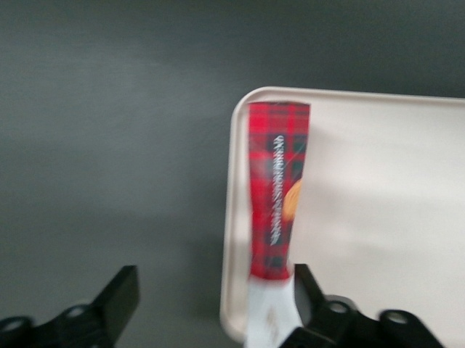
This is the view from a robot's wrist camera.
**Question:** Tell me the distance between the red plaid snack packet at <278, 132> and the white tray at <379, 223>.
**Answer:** It comes to 17.7 cm.

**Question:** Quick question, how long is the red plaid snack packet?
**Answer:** Probably 13.0 cm.

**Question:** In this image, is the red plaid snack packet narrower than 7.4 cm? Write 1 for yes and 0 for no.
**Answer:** 1

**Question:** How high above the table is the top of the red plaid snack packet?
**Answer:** It reaches 9.1 cm.

